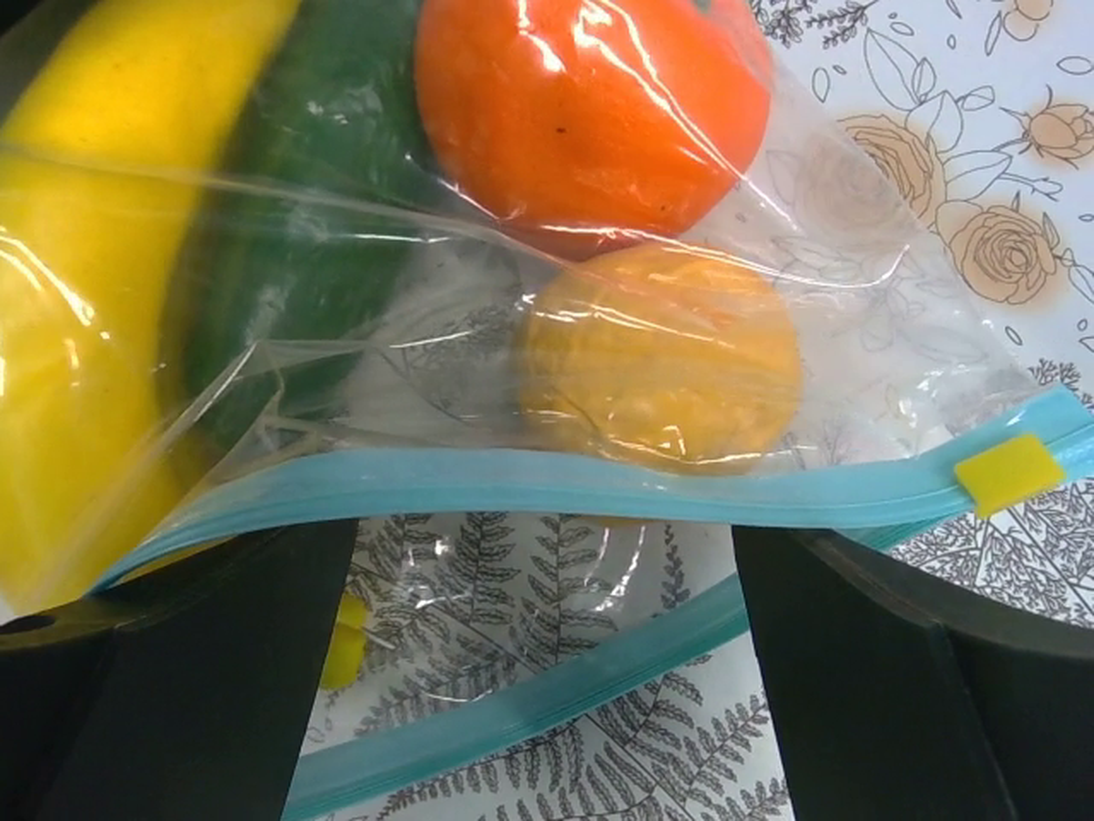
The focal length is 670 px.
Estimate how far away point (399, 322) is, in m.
0.16
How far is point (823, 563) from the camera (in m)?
0.10
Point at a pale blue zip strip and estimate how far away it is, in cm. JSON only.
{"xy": [347, 483], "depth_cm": 11.5}
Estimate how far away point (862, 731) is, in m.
0.09
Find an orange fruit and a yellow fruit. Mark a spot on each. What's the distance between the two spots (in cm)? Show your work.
Orange fruit: at (590, 120), depth ≈ 13.7 cm
Yellow fruit: at (146, 84), depth ≈ 12.9 cm
Offset in the image plane ≈ 8.7 cm
Depth offset = 13.7 − 12.9 = 0.8 cm
Total distance = √(offset in the image plane² + depth offset²) = √(8.7² + 0.8²) = 8.7 cm
